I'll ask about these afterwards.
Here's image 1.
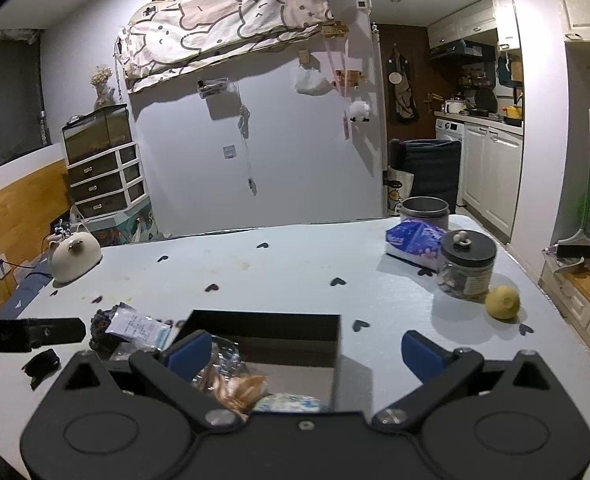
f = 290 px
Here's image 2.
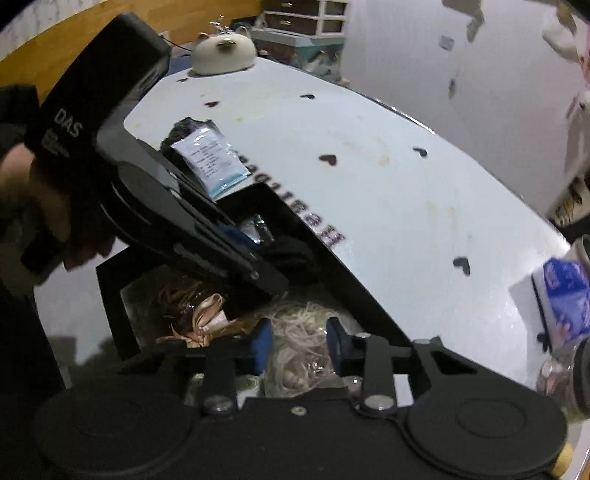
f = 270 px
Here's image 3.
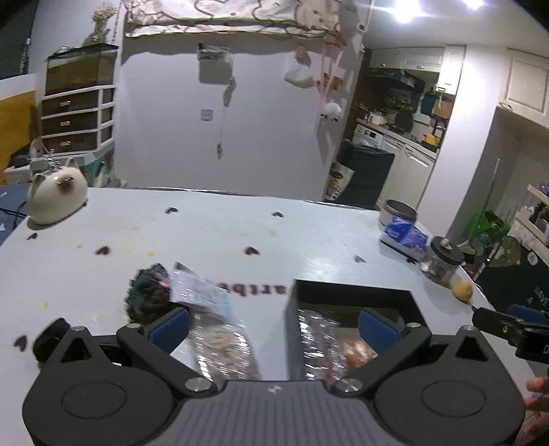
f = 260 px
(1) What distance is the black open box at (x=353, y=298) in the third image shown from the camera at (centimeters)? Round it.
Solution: 37cm
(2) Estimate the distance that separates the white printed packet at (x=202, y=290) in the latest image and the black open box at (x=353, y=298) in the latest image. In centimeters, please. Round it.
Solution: 22cm
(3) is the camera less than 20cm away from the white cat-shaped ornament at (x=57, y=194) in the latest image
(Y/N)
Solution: N
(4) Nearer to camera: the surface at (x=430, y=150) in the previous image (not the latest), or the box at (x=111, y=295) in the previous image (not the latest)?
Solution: The box at (x=111, y=295) in the previous image (not the latest)
